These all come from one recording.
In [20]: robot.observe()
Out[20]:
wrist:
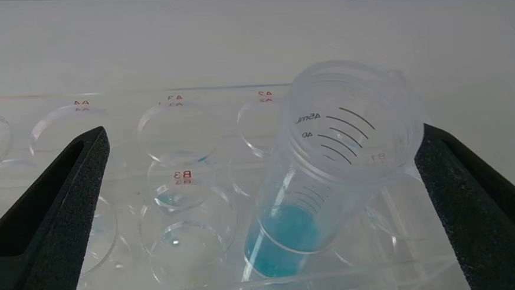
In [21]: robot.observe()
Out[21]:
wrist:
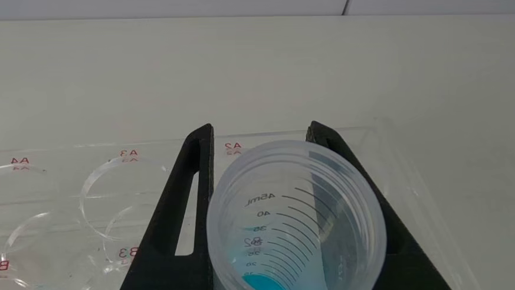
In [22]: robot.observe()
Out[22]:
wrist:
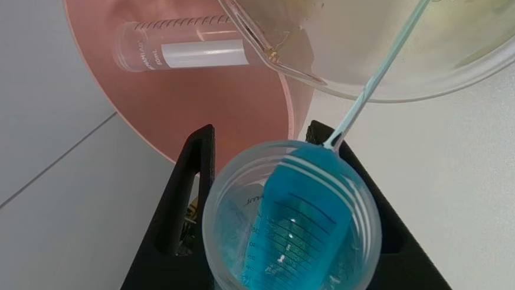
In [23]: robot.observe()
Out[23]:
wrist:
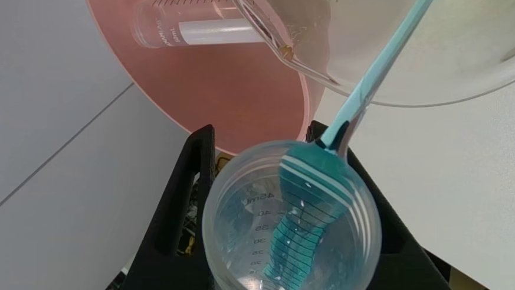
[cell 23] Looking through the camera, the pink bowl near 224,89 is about 10.7 inches away.
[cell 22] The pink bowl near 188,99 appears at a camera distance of 10.5 inches.
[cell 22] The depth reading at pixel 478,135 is 8.6 inches.
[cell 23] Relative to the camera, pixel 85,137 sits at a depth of 15.4 inches.
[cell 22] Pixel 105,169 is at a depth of 17.6 inches.
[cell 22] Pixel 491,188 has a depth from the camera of 9.2 inches.
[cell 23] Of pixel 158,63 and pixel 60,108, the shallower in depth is pixel 158,63.
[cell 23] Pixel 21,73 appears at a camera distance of 11.0 inches.
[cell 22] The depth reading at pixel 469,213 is 10.1 inches.
